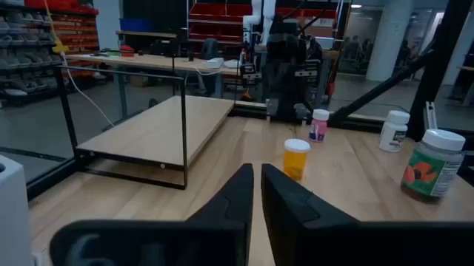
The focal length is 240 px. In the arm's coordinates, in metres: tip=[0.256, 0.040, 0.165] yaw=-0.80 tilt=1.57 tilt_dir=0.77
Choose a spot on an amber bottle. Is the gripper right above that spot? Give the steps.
Amber bottle: pixel (296, 158)
Spot straight below the gripper: below the image
Error right in the image ~ 0.097 m
Error up in the image ~ 0.281 m
Image right, in the arm's axes = (cos(yaw), sin(yaw)) = (cos(-0.80), sin(-0.80)) = (0.697, -0.717)
Image up, in the arm's axes = (-sin(yaw), cos(yaw)) = (0.717, 0.697)
Move = error right * image right + error up * image up = 0.097 * (0.697, -0.717) + 0.281 * (0.717, 0.697) = (0.269, 0.126) m
Target = tip + move = (0.256, 0.040) + (0.269, 0.126) = (0.525, 0.166) m
Length of the move = sqrt(0.269**2 + 0.126**2) = 0.297 m
Lined up (within 0.02 m)? 0.297 >= 0.02, so no
